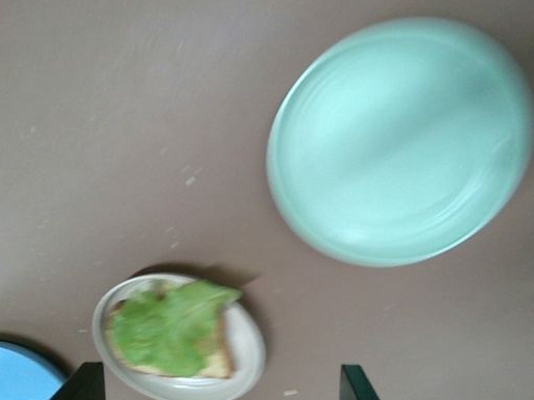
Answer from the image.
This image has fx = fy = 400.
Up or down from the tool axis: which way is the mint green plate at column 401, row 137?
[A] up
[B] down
[A]
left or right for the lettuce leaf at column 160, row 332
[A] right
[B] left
[B]
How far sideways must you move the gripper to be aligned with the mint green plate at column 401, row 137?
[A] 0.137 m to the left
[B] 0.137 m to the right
[B]
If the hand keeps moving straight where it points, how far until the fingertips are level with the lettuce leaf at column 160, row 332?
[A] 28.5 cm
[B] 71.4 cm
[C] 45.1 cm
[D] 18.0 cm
[A]
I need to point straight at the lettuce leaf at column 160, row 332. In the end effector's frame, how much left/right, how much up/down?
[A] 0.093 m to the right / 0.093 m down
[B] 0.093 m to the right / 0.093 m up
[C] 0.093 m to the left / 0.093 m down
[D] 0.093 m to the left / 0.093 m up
[C]
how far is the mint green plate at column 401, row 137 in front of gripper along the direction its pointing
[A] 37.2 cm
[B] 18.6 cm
[B]
